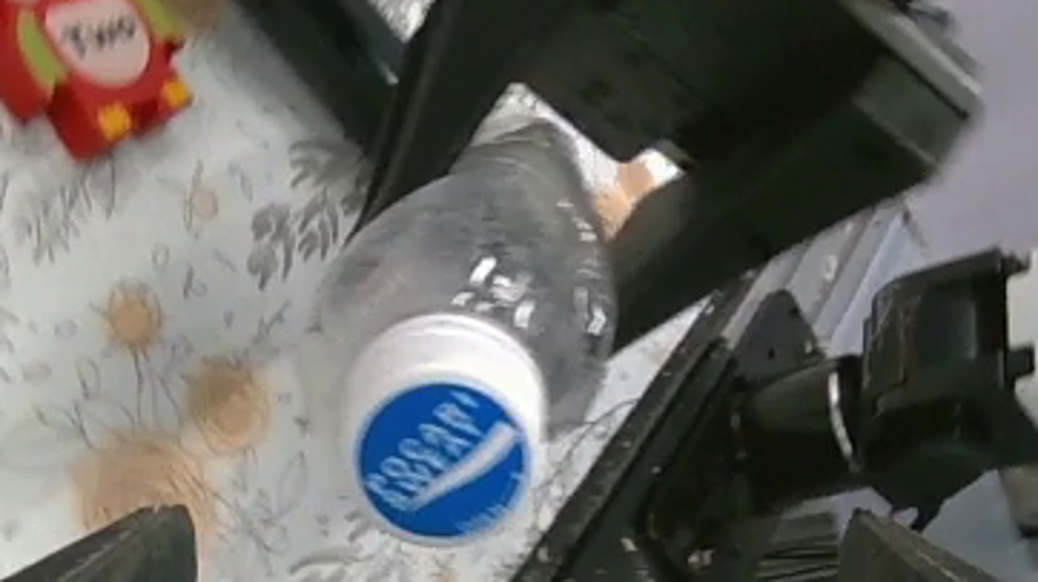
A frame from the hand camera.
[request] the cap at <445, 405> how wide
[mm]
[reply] approximately 28 millimeters
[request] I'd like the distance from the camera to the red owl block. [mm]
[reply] approximately 309 millimeters
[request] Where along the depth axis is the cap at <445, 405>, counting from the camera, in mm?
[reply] approximately 157 millimeters
